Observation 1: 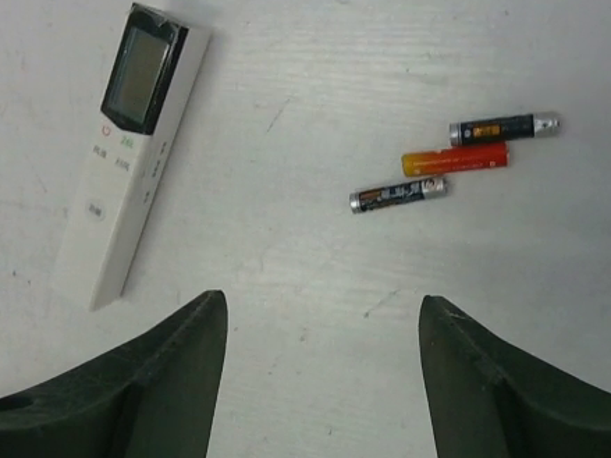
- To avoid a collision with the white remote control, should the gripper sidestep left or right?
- Right.
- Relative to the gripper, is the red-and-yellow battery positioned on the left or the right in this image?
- Right.
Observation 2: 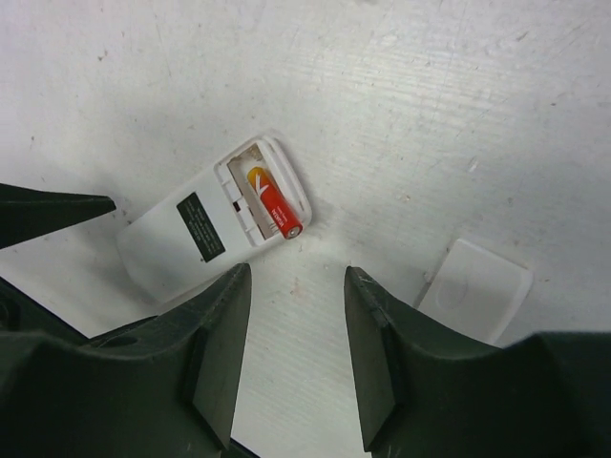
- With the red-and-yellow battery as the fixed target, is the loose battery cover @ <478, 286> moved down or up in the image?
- Up.
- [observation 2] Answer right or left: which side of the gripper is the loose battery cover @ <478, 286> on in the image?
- Right.
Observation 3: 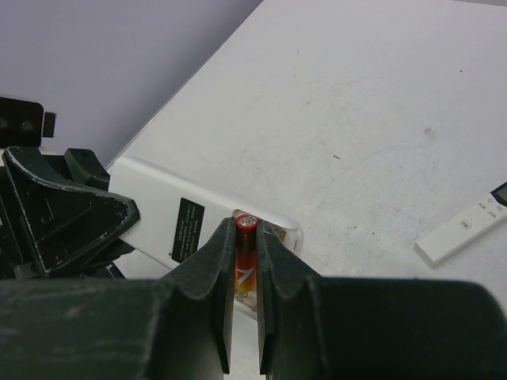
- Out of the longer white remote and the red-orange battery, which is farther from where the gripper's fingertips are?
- The longer white remote.
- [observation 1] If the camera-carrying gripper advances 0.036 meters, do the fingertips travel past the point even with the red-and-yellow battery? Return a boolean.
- False
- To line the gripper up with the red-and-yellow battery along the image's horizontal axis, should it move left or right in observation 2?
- Left.
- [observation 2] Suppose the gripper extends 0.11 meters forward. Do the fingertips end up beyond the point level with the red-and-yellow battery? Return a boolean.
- True
